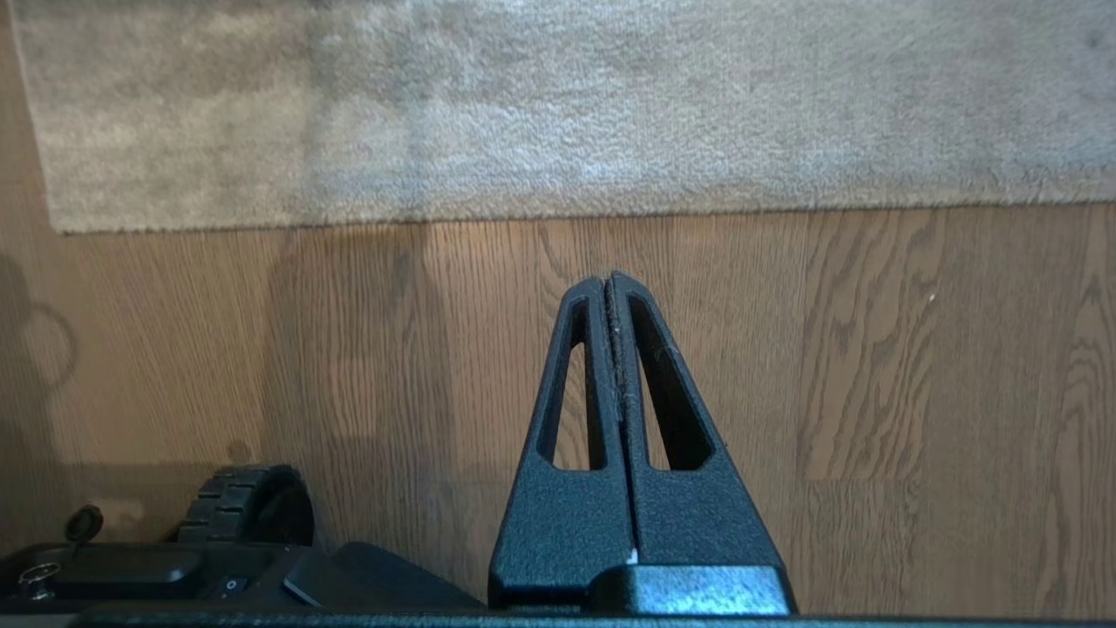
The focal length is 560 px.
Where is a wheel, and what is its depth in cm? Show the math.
Pixel: (249, 508)
Edges: (193, 502), (311, 505)
Size in the image = sqrt((311 - 193)^2 + (505 - 502)^2) = 118 px
True size ≈ 11.2 cm
Distance from the camera = focal length * true size / size in the image = 560 * 11.2 / 118 = 53.2 cm
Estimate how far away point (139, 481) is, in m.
0.610
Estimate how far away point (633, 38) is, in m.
0.491
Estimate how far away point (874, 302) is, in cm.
52.9
